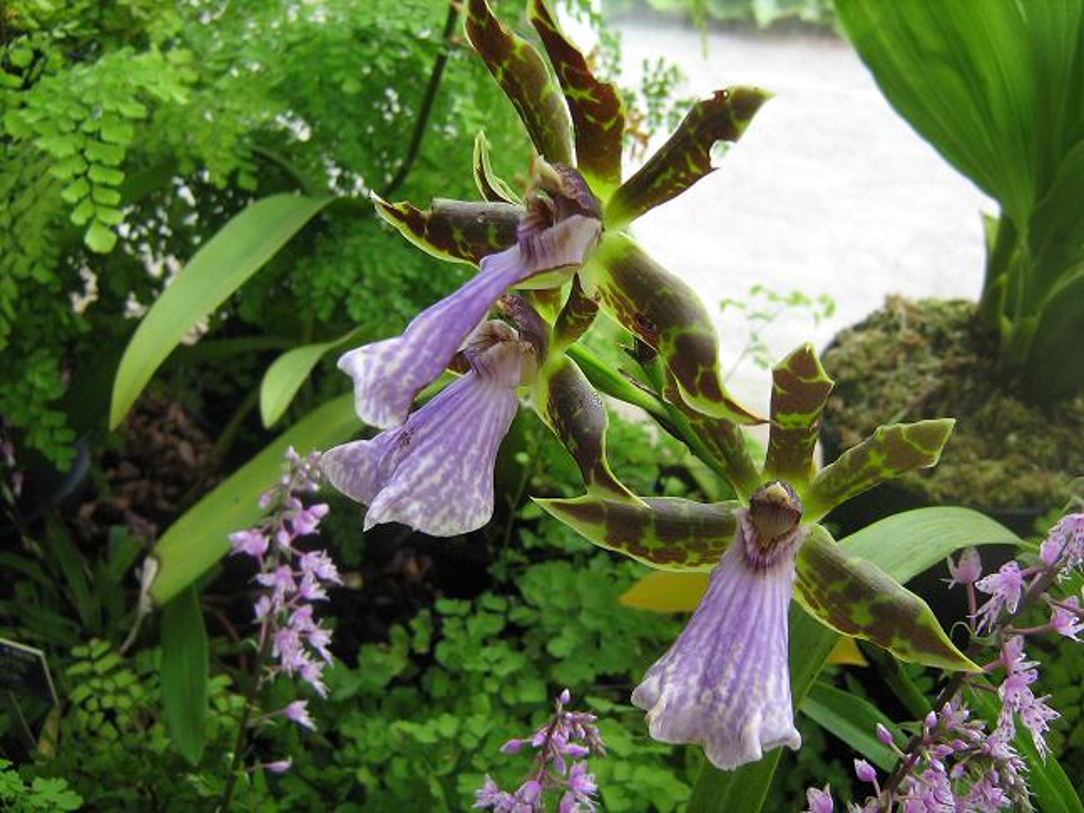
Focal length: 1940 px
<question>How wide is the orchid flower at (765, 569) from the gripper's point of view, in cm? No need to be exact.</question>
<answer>7</answer>
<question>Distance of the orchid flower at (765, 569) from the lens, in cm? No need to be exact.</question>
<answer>33</answer>
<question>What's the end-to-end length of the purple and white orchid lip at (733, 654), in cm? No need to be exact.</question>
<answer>5</answer>
